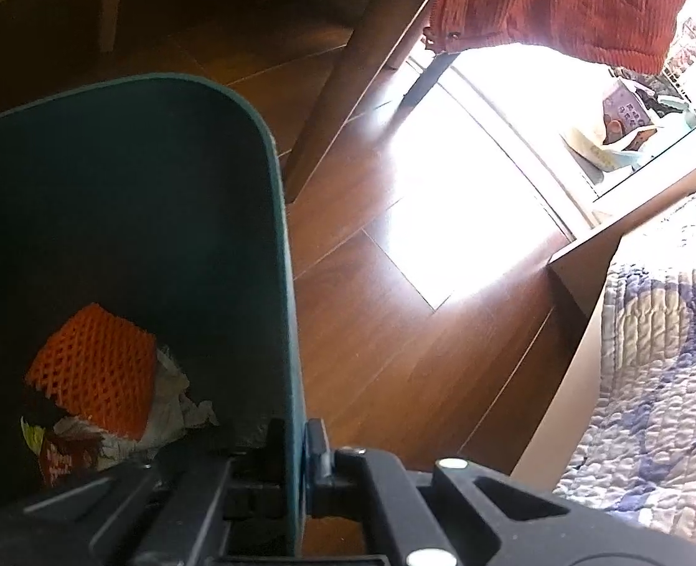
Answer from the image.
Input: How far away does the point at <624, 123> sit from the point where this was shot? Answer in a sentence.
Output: The point at <624, 123> sits about 91 centimetres away.
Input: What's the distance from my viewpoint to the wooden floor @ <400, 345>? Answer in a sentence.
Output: The camera is 51 centimetres from the wooden floor @ <400, 345>.
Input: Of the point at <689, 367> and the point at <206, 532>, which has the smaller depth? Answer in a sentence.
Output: It looks like the point at <206, 532> is nearer.
